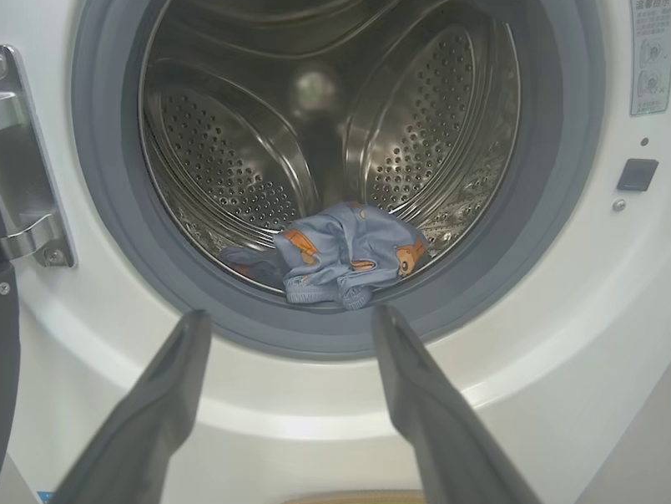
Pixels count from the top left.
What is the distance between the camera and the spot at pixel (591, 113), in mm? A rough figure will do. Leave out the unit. 267
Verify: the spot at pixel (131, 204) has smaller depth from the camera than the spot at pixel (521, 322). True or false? True
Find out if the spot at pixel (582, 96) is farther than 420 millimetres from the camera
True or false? False
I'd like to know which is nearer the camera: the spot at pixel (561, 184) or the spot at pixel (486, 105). spot at pixel (561, 184)
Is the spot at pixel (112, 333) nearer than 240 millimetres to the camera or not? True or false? False
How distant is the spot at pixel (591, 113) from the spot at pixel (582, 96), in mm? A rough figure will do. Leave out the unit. 13
